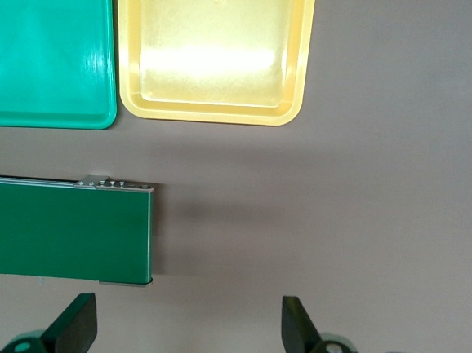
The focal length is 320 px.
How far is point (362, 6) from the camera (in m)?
0.45
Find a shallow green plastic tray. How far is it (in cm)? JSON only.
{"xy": [32, 59], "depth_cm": 47.1}
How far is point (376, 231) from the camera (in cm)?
53.9
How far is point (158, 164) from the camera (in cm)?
51.3
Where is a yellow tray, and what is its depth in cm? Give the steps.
Pixel: (207, 56)
Edges: (119, 58), (307, 58)
Apparent size = 307 - 119 = 188 px
Actual size ≈ 26.6 cm
Distance = focal length * actual size / apparent size = 320 * 26.6 / 188 = 45.3 cm
